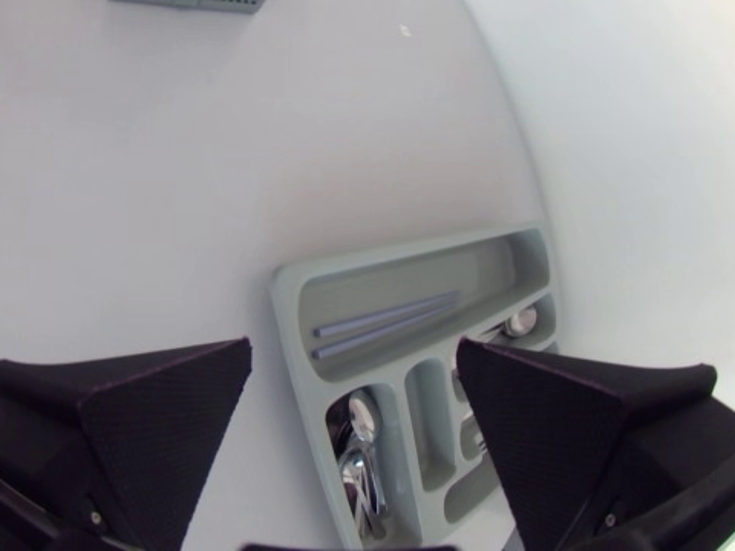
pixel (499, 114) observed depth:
0.508 metres
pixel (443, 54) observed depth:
0.424 metres
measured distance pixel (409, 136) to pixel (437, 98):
0.098 metres
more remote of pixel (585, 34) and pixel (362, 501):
pixel (585, 34)
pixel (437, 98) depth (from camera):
0.392 metres
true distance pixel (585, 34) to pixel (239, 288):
0.654 metres
